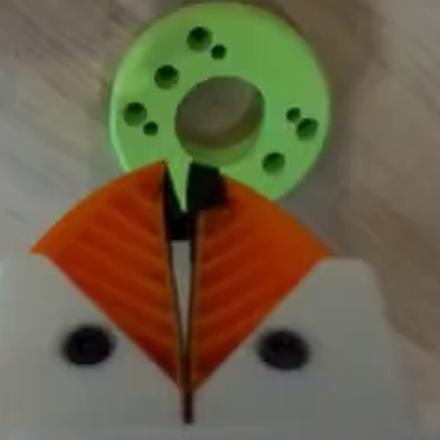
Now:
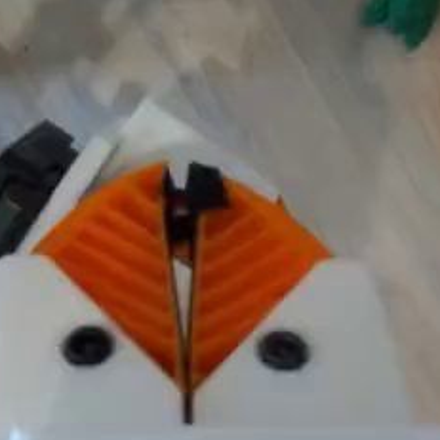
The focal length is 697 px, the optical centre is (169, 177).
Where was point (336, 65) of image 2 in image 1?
out of view
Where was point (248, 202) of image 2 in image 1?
on the gripper
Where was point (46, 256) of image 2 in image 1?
on the gripper
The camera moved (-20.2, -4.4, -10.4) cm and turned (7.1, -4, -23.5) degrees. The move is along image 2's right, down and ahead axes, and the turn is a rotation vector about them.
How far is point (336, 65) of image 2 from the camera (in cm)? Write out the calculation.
Match in image 1: out of view, so can't triangulate
Estimated depth ≈ 38.5 cm
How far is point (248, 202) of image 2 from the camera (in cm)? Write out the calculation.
Match in image 1: it moves with the camera, so can't triangulate
Estimated depth ≈ 18.0 cm
